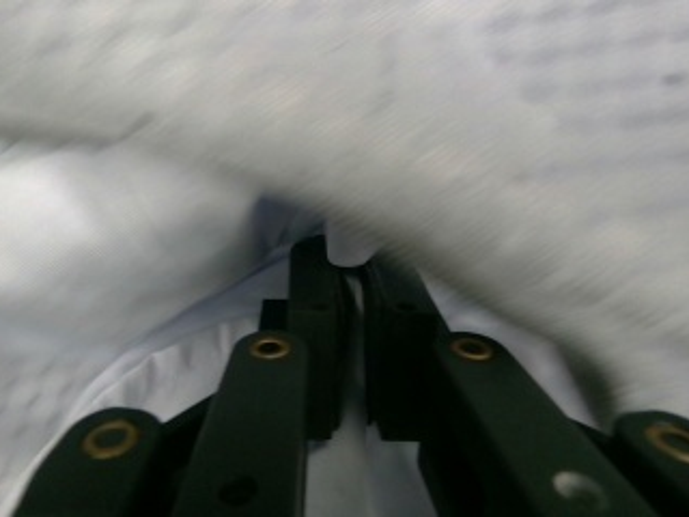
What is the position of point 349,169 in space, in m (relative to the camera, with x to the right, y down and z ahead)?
(0.001, -0.018, 0.095)

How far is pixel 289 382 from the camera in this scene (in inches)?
2.48

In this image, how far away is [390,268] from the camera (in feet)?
0.312

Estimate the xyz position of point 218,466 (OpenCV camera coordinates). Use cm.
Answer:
(-1.4, 2.2, 4.9)

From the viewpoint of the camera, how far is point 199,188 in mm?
106

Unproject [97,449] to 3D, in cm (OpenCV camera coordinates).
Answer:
(-2.9, 2.2, 5.2)

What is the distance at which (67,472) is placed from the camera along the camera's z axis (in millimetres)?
48

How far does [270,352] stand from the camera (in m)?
0.070

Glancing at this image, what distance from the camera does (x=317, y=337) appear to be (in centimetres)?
7.8

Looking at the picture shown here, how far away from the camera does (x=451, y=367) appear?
0.068 meters

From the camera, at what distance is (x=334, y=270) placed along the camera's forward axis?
0.316 feet

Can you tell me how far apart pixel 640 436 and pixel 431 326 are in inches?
1.20

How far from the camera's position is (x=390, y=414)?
0.082m
